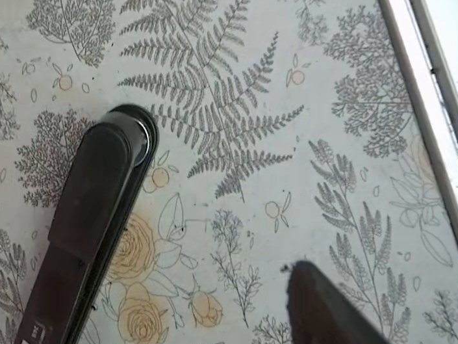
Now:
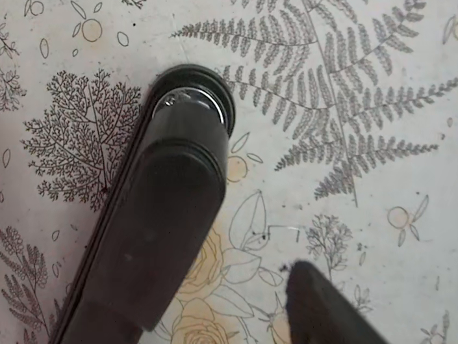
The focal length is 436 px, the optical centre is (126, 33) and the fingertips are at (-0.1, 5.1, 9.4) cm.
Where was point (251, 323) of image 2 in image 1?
[177, 301]
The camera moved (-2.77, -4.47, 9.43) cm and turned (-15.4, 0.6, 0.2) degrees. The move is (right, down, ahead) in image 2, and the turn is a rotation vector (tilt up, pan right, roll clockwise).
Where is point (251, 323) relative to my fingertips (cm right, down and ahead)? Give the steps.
Same point in image 1: (177, 301)
Lens distortion: small
Without the rotation = (177, 301) rotated by (15.4, -0.6, -0.2) degrees = (168, 159)
Shift in y = 159 − 323 = -164 px
Pixels from centre = 159 − 33 = 126 px
Depth = (focal length × move down − pixels from centre × move ahead) ÷ shift = (436 × (-4.47) − 126 × 9.43) ÷ (-164) = (-1948.92 − 1188.18) ÷ (-164) = -3137.1 ÷ (-164) = 19.1 cm
Right of the camera ≈ 5.5 cm
Down from the camera ≈ 11.9 cm
From the fingertips = (right, down, depth) − fingertips = (5.5, 11.9, 19.1) − (-0.1, 5.1, 9.4) = (5.6, 6.8, 9.7) cm
Between the fingers? no
